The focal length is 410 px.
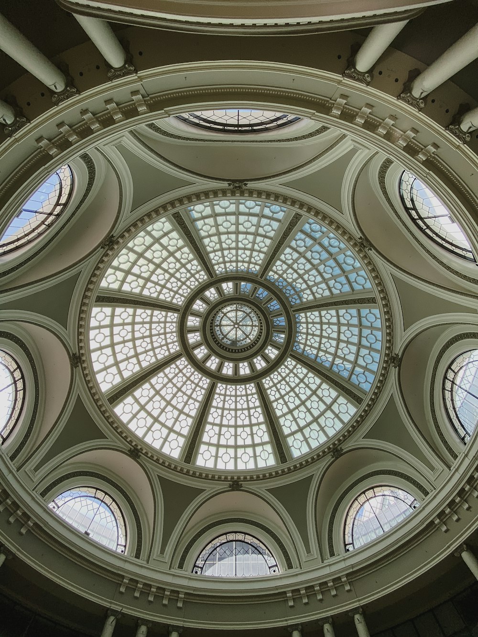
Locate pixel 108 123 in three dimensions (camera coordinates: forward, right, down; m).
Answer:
(9.63, -3.04, -4.55)

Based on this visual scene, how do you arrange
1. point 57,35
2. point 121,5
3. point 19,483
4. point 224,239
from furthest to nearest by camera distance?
point 224,239 > point 19,483 > point 57,35 > point 121,5

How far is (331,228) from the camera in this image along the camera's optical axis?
17859mm

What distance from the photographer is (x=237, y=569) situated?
18484 mm

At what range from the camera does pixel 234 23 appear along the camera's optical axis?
763 centimetres

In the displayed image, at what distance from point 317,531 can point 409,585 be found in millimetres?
5281

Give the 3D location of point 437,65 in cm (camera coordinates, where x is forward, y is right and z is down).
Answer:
(794, 382, -487)

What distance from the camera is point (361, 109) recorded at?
9422 mm

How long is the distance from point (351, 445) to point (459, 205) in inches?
540

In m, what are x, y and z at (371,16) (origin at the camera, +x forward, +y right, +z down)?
(7.28, 2.33, -5.34)

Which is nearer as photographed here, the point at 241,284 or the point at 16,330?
the point at 16,330

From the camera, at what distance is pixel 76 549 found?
585 inches

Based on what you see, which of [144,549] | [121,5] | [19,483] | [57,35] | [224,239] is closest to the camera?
[121,5]

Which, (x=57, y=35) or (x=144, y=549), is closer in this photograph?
(x=57, y=35)

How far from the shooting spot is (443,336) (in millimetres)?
17250

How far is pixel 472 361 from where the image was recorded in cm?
1652

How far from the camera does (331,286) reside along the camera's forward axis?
857 inches

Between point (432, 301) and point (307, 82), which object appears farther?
point (432, 301)

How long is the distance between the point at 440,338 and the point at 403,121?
10.8 meters

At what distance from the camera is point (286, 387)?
24.0 m

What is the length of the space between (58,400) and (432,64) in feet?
58.1

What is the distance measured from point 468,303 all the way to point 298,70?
394 inches

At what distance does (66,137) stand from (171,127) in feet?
21.6
